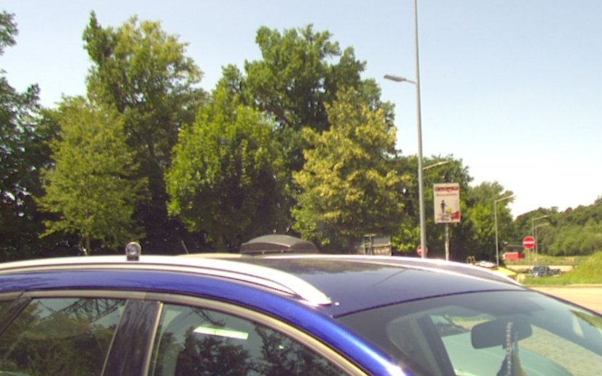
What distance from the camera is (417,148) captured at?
27.3 m

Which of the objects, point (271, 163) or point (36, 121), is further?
point (36, 121)

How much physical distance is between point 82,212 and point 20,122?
970 centimetres

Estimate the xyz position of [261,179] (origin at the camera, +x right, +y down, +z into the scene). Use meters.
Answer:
(-1.93, -0.37, 35.74)

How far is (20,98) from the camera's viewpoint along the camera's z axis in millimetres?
44145

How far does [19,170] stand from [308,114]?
3856cm

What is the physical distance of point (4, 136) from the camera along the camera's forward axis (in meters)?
39.4

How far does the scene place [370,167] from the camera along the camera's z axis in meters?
24.8

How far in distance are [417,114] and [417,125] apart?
0.41m

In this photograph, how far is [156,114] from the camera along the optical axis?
50.1 m

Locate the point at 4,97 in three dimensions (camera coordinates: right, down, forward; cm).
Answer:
(-1749, -512, 4384)

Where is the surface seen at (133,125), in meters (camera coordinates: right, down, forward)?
(-10.75, -3.82, 47.34)

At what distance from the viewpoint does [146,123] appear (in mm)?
44231

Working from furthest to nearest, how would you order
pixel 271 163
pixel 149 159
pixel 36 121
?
1. pixel 149 159
2. pixel 36 121
3. pixel 271 163

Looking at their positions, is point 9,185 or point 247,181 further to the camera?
point 9,185

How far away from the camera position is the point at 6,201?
42.0m

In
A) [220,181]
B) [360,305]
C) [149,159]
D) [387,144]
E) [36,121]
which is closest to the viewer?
[360,305]

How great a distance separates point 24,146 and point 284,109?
34646 mm

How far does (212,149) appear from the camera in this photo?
118 feet

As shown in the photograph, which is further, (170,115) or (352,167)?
(170,115)

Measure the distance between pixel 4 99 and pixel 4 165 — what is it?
5.30m

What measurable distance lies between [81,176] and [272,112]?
138 feet

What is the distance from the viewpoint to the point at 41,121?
48782mm
